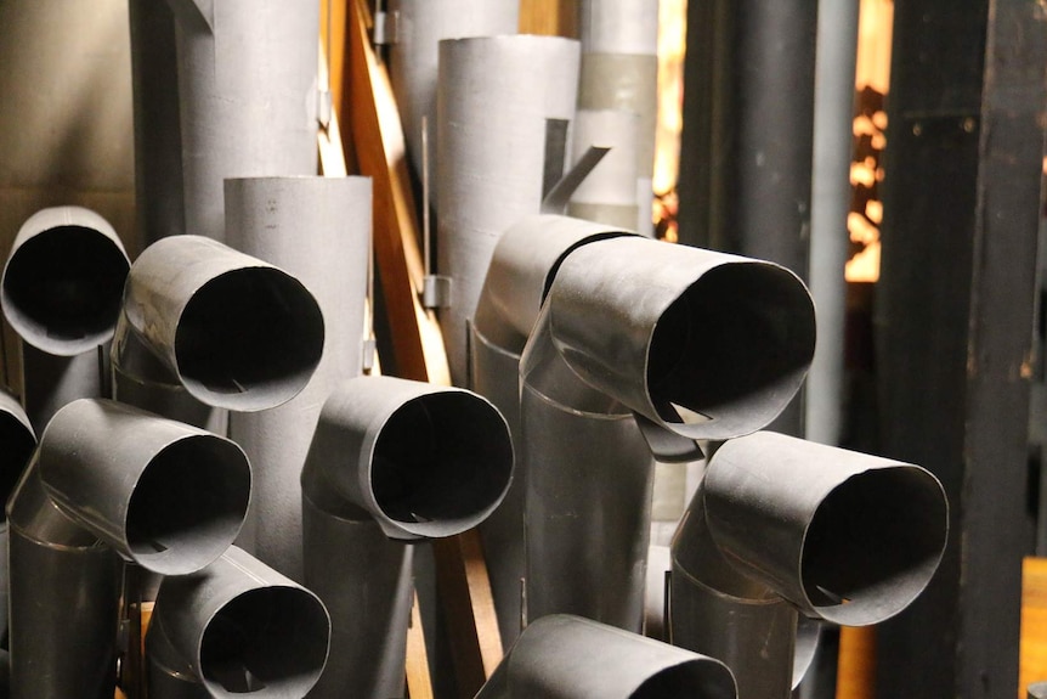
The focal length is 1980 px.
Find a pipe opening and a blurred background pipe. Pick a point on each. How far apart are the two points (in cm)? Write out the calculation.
Pipe opening: at (730, 350), depth ≈ 111.9 cm
Blurred background pipe: at (339, 291), depth ≈ 133.6 cm
Difference in the image plane ≈ 24.5 cm
Depth difference = 133.6 − 111.9 = 21.7 cm
Straight-line distance = √(difference in the image plane² + depth difference²) = √(24.5² + 21.7²) = 32.7 cm
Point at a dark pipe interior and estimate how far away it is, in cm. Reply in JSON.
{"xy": [873, 545], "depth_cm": 112.9}
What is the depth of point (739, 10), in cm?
146.0
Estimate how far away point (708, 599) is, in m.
1.17
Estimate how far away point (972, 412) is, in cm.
142.3
